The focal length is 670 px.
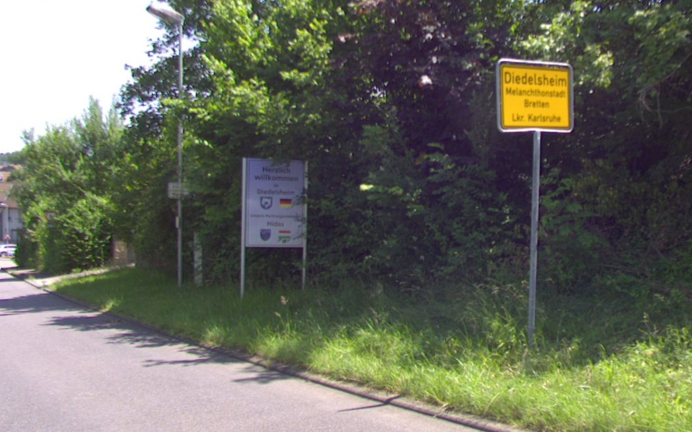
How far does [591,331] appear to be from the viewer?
6.76 metres

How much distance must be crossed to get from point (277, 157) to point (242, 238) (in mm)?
2349

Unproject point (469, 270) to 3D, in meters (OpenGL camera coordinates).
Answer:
(1.67, -0.72, -8.93)

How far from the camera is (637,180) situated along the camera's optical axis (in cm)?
878

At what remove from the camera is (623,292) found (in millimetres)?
7216

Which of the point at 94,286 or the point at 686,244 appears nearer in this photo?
the point at 686,244

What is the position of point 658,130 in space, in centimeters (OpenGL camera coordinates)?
(434, 117, -893)

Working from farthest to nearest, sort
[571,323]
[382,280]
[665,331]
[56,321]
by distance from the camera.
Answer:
[56,321], [382,280], [571,323], [665,331]

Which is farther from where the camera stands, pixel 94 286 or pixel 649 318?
pixel 94 286

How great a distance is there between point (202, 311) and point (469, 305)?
527cm

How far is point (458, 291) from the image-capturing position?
8563 millimetres

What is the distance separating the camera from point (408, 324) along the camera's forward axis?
8067 millimetres

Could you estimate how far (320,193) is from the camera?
472 inches

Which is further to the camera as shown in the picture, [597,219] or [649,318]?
[597,219]

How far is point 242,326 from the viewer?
1018 centimetres

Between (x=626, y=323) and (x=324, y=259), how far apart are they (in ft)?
22.4

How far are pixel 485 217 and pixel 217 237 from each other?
6.54 m

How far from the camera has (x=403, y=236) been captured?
31.0ft

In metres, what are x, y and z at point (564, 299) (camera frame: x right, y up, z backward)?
(2.53, -0.94, -7.50)

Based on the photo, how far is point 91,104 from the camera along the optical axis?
3414cm

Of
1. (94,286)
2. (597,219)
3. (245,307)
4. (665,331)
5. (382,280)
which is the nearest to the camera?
(665,331)

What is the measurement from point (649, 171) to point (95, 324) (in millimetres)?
9976

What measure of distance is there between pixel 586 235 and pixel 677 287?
45.0 inches
